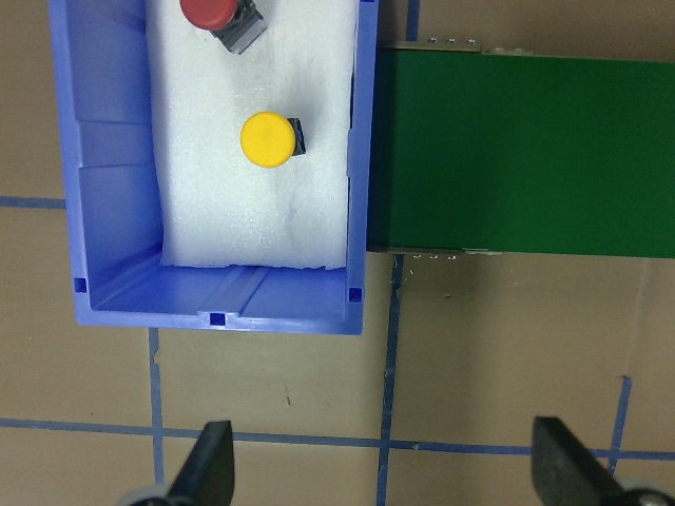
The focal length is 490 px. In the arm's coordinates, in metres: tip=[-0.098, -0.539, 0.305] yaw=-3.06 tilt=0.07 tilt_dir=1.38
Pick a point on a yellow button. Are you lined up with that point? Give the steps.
Yellow button: pixel (268, 136)
Where the gripper would land: (365, 291)
Error right in the picture ≈ -0.065 m
Error up in the picture ≈ 0.107 m
Picture right, in the arm's axes = (cos(yaw), sin(yaw)) = (cos(-3.06), sin(-3.06)) = (-0.997, -0.082)
Picture up, in the arm's axes = (-sin(yaw), cos(yaw)) = (0.082, -0.997)
Move = error right × picture right + error up × picture up = -0.065 × (-0.997, -0.082) + 0.107 × (0.082, -0.997) = (0.074, -0.101) m
Target = tip + move = (-0.098, -0.539) + (0.074, -0.101) = (-0.024, -0.640) m
Distance to move = √(0.074² + (-0.101)²) = 0.125 m
Lined up (within 0.02 m)? 0.125 ≥ 0.02, so no
